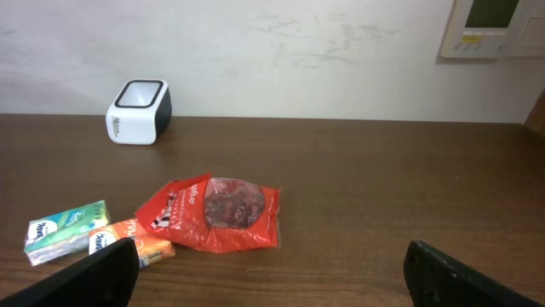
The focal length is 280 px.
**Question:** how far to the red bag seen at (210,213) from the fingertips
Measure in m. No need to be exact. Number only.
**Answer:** 0.23

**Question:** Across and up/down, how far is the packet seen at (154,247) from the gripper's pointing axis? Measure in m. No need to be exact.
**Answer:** left 0.12, down 0.13

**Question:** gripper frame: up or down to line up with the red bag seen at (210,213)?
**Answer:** down

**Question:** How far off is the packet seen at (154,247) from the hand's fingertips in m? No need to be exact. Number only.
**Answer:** 0.23

